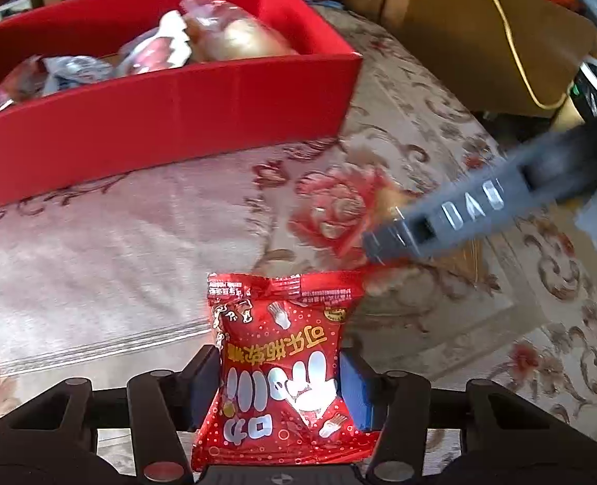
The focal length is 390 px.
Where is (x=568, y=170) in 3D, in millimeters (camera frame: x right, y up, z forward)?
(82, 23, 97)

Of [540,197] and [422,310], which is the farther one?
[422,310]

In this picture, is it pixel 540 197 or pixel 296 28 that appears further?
pixel 296 28

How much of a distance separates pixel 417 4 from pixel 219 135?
1.136 feet

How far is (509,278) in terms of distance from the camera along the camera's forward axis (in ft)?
0.76

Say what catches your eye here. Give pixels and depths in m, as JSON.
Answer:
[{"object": "open red cardboard box", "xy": [136, 124], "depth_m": 0.201}, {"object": "glossy red foil snack packet", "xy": [283, 374], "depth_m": 0.140}, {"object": "floral cloth-covered table", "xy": [100, 254], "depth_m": 0.194}]

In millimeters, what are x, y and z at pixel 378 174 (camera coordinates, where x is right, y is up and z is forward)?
(55, 47, 260)

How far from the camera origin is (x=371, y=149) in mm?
273

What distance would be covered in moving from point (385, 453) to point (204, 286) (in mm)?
146

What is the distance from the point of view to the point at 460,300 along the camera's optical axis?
215 millimetres

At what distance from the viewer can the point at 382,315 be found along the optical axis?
0.661 feet

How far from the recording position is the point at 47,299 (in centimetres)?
17.3

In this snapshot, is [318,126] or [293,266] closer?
[293,266]

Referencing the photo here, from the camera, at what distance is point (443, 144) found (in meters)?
0.29

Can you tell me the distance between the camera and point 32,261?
183 millimetres

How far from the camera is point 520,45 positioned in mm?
473

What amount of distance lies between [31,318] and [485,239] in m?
0.28

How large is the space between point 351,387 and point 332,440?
2.6cm
